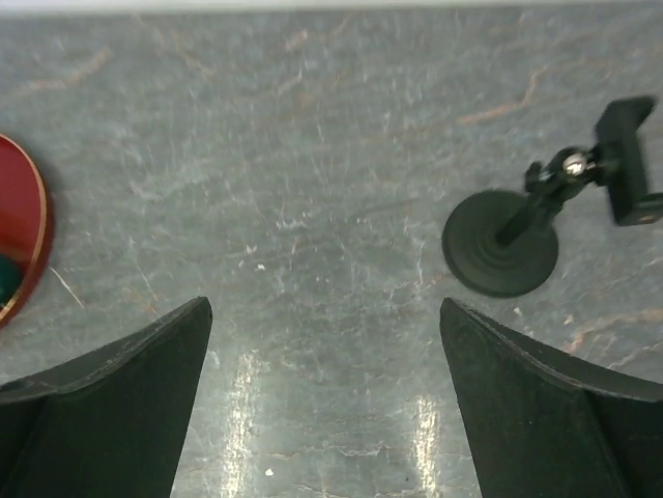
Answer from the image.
Work out how far the phone stand is from the camera's viewpoint. (in m) Number only.
0.400
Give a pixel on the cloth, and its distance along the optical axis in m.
Cloth not found
How far is the spot at (164, 133) from where the picture was taken? (in m) Number only.
0.503
